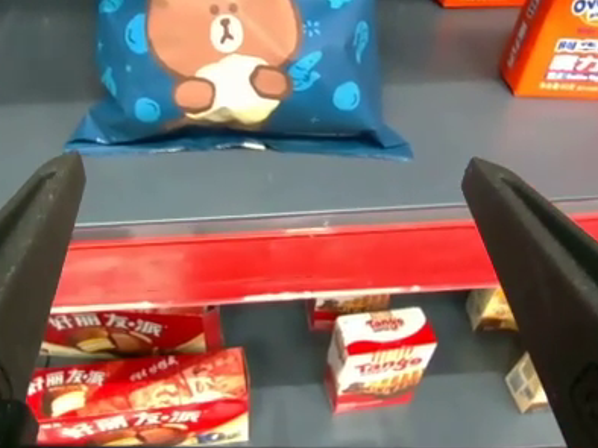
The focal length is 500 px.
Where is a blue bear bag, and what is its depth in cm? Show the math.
Pixel: (239, 55)
Opposite edges: (98, 29), (376, 35)
Apparent size = sqrt((376 - 98)^2 + (35 - 29)^2) = 278 px
Actual size ≈ 15.2 cm
Distance from the camera = focal length * actual size / apparent size = 500 * 15.2 / 278 = 27.3 cm
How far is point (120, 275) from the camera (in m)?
0.26
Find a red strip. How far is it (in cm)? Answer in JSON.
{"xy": [211, 269], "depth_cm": 26.1}
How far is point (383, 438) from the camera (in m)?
0.55
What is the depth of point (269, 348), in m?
0.62
